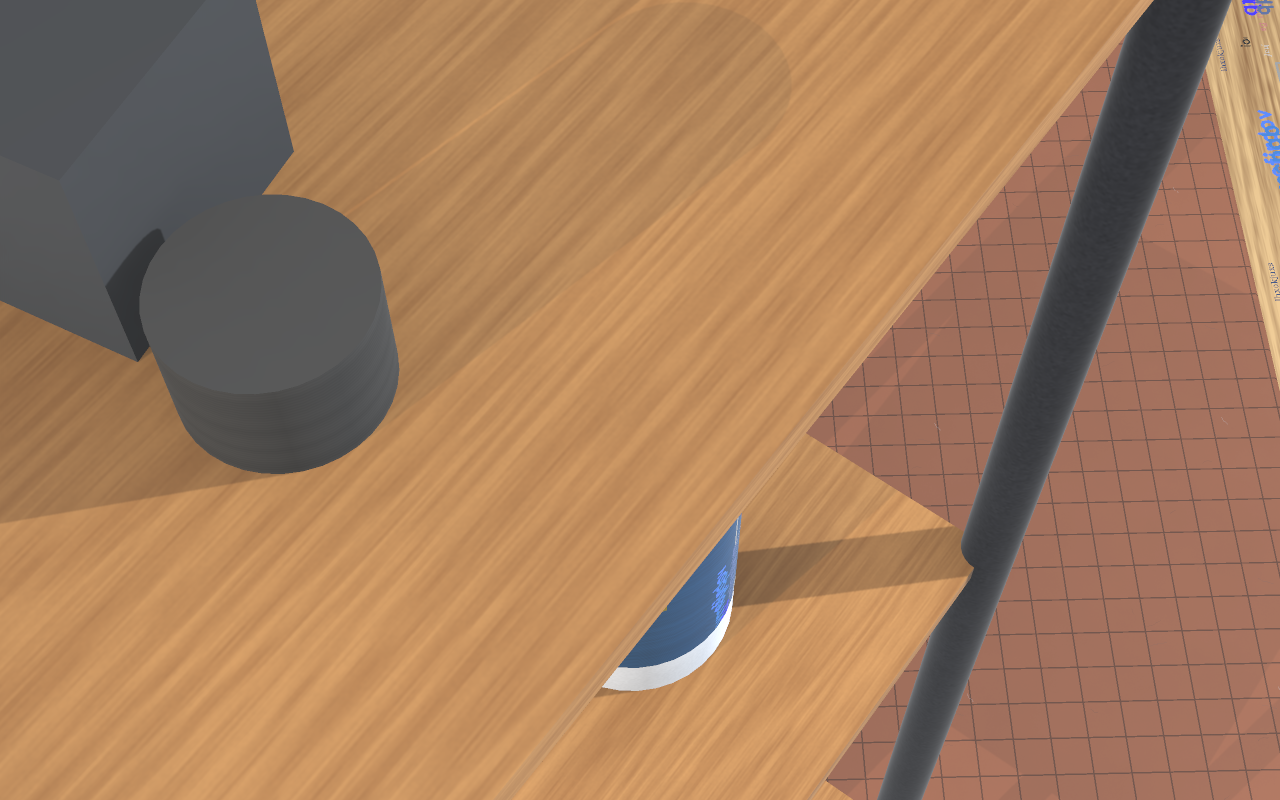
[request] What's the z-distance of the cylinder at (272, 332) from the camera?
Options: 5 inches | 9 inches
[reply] 9 inches
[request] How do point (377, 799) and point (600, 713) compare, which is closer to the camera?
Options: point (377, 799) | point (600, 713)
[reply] point (377, 799)
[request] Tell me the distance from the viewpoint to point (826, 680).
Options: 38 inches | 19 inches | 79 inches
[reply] 19 inches
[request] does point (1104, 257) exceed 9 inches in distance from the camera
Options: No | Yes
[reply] Yes
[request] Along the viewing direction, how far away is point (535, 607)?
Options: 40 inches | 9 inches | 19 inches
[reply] 9 inches
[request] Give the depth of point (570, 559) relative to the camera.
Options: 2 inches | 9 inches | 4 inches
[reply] 9 inches
